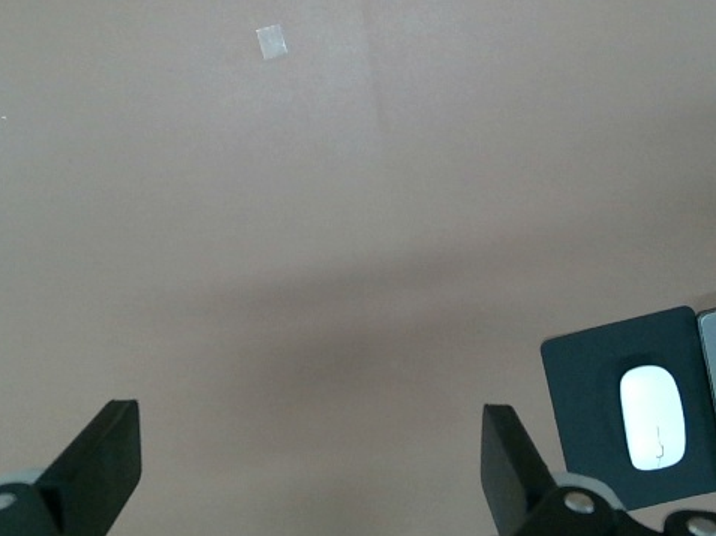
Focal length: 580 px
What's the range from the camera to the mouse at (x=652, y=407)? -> 597 mm
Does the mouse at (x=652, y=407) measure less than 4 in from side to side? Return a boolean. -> true
